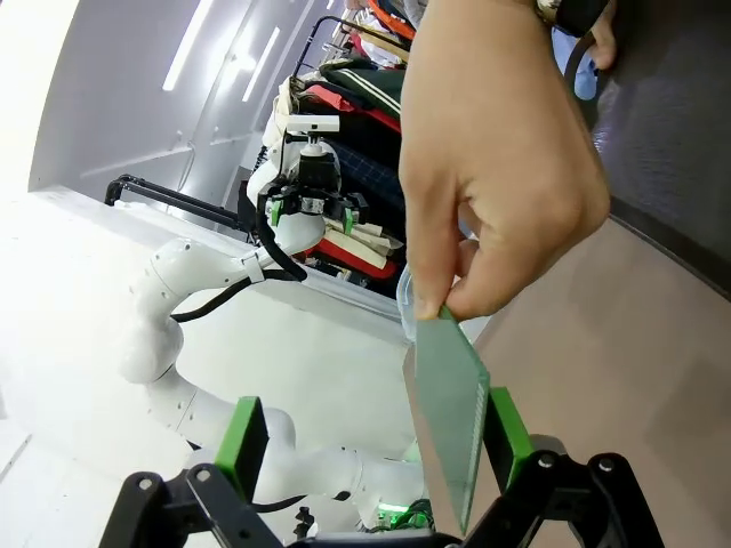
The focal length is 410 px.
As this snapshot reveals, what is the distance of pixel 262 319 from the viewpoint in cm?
184.3

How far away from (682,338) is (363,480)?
2.280ft

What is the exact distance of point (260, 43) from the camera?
4217 mm

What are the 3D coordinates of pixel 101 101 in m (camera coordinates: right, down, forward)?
(-1.536, -1.057, 1.873)

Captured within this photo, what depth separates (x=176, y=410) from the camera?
712mm

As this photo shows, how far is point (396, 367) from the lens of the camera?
6.405 ft

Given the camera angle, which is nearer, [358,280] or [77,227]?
[77,227]

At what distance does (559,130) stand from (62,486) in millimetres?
3249

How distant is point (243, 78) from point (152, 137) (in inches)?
79.49

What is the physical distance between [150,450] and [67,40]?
7.584ft

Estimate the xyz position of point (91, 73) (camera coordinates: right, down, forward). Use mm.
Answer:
(-1465, -1121, 1647)

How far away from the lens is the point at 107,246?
1682 millimetres

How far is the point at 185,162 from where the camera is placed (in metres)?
3.71

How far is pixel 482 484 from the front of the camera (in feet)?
1.49

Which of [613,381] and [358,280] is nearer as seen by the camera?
[613,381]

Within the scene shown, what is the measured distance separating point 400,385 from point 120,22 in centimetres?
246.9

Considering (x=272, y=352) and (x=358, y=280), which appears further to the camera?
(x=358, y=280)

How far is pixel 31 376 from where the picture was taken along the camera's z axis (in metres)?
1.95

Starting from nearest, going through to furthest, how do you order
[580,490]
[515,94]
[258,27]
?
[580,490] → [515,94] → [258,27]

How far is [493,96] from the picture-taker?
0.13 metres

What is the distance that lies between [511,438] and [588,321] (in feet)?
1.11

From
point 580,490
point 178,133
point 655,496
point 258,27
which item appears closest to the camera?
point 580,490

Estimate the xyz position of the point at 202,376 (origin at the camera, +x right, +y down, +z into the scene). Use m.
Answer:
(-0.823, 0.464, 1.930)
